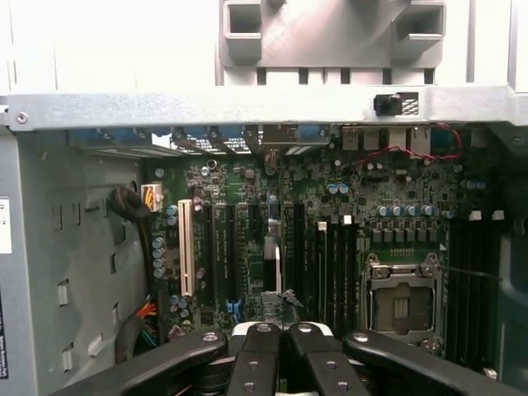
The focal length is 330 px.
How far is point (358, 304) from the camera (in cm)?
30.1
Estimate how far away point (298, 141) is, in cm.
18.4
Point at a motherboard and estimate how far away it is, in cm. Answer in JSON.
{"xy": [341, 222], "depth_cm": 28.6}
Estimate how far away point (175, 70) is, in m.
0.30
